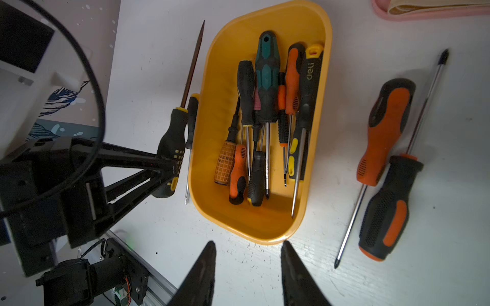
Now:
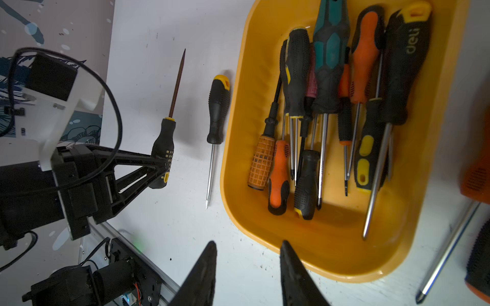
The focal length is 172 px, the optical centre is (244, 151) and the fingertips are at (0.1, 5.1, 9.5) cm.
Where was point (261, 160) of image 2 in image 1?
[223, 160]
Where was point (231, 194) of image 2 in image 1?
[198, 189]
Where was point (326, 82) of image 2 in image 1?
[265, 99]
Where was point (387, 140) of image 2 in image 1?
[303, 141]
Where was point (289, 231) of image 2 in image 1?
[244, 217]
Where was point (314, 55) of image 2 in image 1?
[257, 79]
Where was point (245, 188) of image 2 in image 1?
[212, 184]
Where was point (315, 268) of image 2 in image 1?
[257, 240]
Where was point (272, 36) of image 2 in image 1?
[232, 63]
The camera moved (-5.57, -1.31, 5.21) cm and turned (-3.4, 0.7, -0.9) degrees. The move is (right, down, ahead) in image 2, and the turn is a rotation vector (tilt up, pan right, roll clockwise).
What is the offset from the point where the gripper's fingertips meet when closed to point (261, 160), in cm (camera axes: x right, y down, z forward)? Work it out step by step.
Same point in image 1: (223, 160)
Lens distortion: small
Corrected for the turn = (223, 160) rotated by (3.4, -0.7, 0.9) degrees = (221, 149)
Disparity in x = 221 - 261 = -40 px
Pixels from centre = 221 - 244 = -23 px
Depth = (focal length * move right - pixels from centre * move ahead) / disparity = (172 * (-5.57) - (-23) * 5.21) / (-40) = (-958.04 - (-119.83)) / (-40) = -838.21 / (-40) = 21.0 cm
Right of the camera: about 2.1 cm
Down from the camera: about 0.9 cm
Offset = (right, down, depth) - fingertips = (2.1, 0.9, 21.0) - (0.1, 5.1, 9.5) = (2.0, -4.2, 11.5) cm
If I closed now, would that point be between the fingertips? no
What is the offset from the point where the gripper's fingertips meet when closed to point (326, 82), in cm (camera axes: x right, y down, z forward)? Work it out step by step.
Same point in image 1: (265, 99)
Lens distortion: small
Corrected for the turn = (265, 99) rotated by (3.4, -0.7, 0.9) degrees = (264, 88)
Disparity in x = 264 - 326 = -62 px
Pixels from centre = 264 - 244 = 20 px
Depth = (focal length * move right - pixels from centre * move ahead) / disparity = (172 * (-5.57) - 20 * 5.21) / (-62) = (-958.04 - 104.2) / (-62) = -1062.24 / (-62) = 17.1 cm
Right of the camera: about 8.2 cm
Down from the camera: about -6.4 cm
Offset = (right, down, depth) - fingertips = (8.2, -6.4, 17.1) - (0.1, 5.1, 9.5) = (8.1, -11.5, 7.6) cm
If I closed now, would that point be between the fingertips? no
